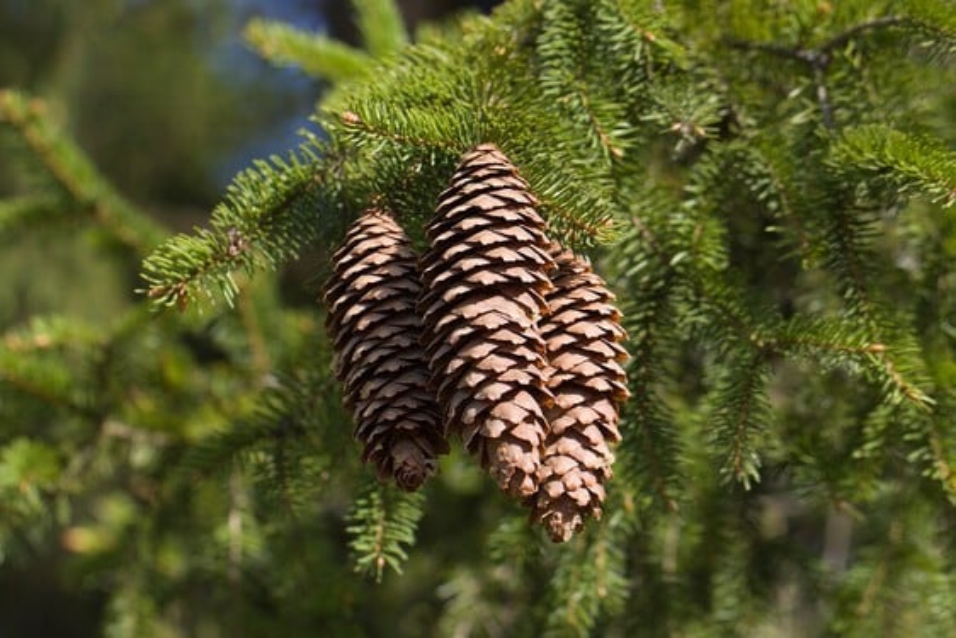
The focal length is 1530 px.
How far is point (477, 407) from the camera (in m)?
0.507
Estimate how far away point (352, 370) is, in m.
0.544
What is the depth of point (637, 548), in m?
0.754
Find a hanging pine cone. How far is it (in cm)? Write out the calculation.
Position in the image: (490, 315)
Edges: (477, 148), (507, 492)
Size in the image = √((507 − 477)² + (492 − 148)²) = 345 px
Physical size ≈ 11.7 cm
Depth = focal length × physical size ÷ size in the image = 1530 × 11.7 ÷ 345 = 51.9 cm
